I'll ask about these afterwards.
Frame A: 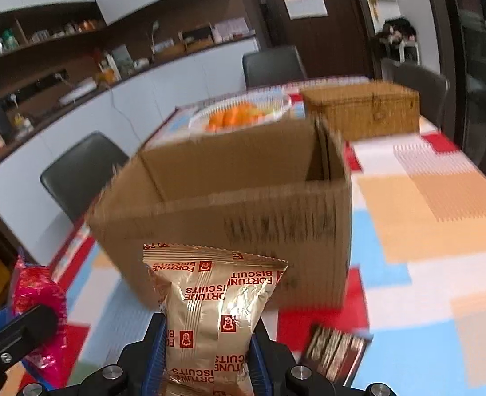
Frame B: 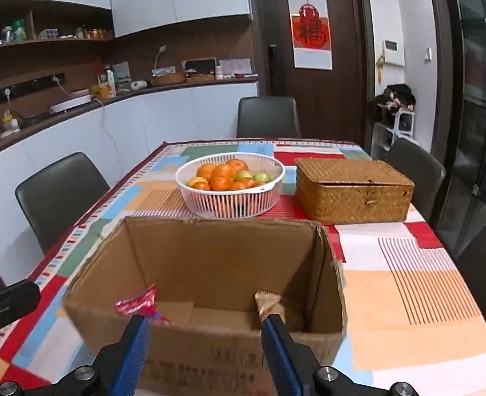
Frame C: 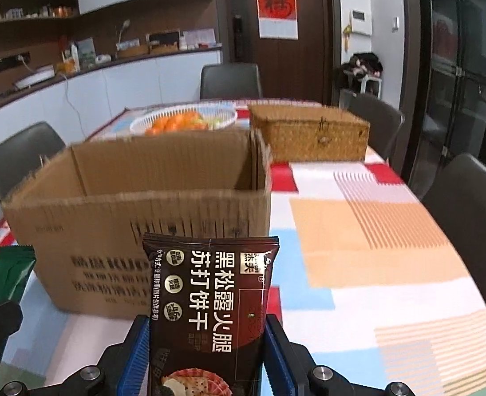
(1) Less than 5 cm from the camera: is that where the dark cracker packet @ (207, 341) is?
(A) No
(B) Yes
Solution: A
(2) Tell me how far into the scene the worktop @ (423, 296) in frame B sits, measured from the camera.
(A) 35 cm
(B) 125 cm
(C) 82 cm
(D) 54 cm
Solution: A
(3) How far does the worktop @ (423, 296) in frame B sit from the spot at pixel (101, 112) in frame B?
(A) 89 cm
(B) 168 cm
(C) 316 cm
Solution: B
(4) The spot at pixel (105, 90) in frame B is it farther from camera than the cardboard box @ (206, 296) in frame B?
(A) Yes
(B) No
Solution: A
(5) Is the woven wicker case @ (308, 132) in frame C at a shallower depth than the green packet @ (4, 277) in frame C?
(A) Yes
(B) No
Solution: B
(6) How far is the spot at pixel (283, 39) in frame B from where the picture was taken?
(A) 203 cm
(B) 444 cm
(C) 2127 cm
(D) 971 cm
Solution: A
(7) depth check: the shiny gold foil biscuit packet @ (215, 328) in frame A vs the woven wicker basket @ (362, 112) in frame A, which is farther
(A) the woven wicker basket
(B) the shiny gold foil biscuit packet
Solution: A
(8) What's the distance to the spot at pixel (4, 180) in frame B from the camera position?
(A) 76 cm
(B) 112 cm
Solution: A
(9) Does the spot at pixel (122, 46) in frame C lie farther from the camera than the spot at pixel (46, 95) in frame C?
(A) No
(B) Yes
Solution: B
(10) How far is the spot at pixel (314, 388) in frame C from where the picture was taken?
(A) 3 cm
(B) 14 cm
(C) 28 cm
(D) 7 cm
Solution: D
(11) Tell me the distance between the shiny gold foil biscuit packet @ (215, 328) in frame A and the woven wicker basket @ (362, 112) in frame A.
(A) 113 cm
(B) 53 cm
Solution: B
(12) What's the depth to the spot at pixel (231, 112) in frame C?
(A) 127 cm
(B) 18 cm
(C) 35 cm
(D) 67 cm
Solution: D
